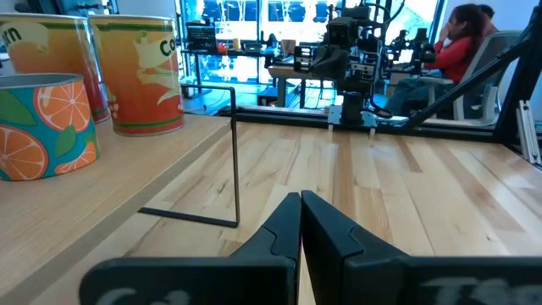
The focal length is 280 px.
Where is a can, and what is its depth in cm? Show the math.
Pixel: (134, 38)
Edge pixels: (103, 77), (177, 69)
Size in the image = sqrt((177 - 103)^2 + (77 - 69)^2) = 74 px
True size ≈ 6.1 cm
Depth = focal length * true size / size in the image = 280 * 6.1 / 74 = 23.1 cm
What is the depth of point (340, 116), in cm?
75.6
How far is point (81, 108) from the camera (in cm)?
18.3
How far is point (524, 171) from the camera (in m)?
0.535
